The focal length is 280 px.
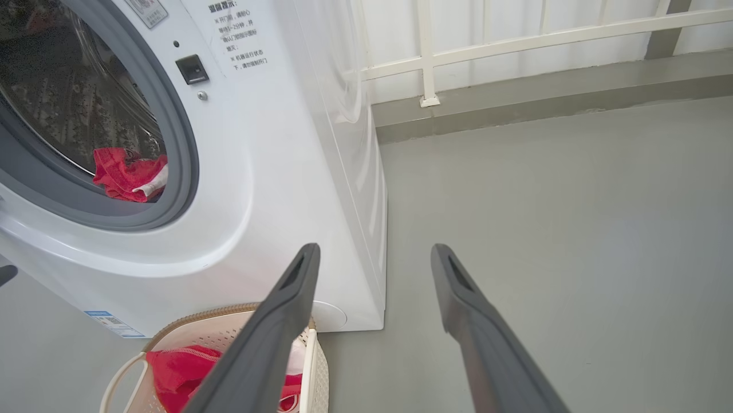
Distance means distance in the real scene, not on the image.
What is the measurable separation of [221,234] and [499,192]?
2.030ft

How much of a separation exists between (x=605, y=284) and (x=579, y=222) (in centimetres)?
15.0

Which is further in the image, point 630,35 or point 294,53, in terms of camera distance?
point 630,35

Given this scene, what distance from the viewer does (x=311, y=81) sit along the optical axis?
244 mm

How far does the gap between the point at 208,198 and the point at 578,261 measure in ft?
2.008

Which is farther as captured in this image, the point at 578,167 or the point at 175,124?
the point at 578,167

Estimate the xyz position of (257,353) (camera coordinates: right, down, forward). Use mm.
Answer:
(-24, 32, 61)

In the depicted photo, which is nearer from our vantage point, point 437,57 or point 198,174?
point 198,174

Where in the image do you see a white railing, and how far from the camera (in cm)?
[515, 44], 91.0 cm

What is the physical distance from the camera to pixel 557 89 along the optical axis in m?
0.899

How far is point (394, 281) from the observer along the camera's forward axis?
565 millimetres

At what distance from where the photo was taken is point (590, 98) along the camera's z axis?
0.849 meters

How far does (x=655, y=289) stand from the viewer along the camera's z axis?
0.433 m

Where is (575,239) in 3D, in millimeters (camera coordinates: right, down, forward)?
(413, 64, 542)

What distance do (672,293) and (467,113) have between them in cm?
69.2

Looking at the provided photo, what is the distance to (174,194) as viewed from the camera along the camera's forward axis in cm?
32.7

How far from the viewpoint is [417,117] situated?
38.37 inches

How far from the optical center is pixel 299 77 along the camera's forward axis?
22.6 centimetres
